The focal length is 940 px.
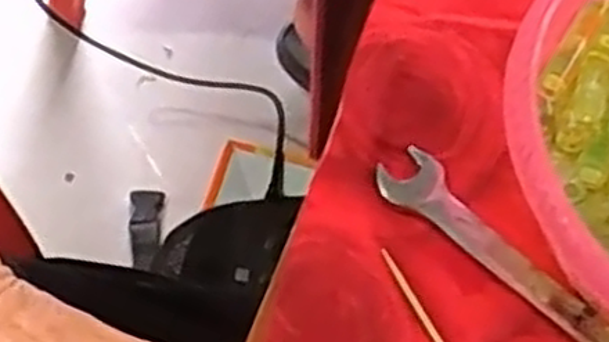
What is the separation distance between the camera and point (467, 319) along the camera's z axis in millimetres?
299

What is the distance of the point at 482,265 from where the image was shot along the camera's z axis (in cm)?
30.9

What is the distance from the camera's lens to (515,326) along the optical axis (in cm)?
30.0

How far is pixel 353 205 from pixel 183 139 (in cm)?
61.9

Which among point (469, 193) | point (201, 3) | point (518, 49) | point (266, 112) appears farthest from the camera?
point (201, 3)

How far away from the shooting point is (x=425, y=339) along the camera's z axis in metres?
0.289

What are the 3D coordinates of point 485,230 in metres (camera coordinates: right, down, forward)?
(0.060, 0.020, 0.314)

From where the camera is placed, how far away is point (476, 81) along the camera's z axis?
342 millimetres

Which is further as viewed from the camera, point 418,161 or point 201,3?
point 201,3

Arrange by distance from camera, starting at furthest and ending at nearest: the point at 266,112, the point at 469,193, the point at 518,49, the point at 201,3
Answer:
the point at 201,3
the point at 266,112
the point at 469,193
the point at 518,49

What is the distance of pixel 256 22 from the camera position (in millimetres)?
984

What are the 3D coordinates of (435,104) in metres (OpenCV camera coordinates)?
(0.046, -0.023, 0.334)

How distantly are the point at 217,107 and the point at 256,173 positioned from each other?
0.585 ft

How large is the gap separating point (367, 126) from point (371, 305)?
0.066 metres

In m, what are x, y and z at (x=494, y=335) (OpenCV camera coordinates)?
(0.060, 0.052, 0.298)

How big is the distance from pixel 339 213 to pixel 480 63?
0.272ft

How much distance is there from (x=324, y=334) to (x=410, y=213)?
5.3cm

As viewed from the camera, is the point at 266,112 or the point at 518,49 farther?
the point at 266,112

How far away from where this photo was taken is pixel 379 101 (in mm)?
331

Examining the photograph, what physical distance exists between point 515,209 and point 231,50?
0.672 meters

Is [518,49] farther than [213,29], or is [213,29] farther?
[213,29]

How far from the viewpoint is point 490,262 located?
30.9 cm

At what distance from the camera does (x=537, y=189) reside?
273 millimetres
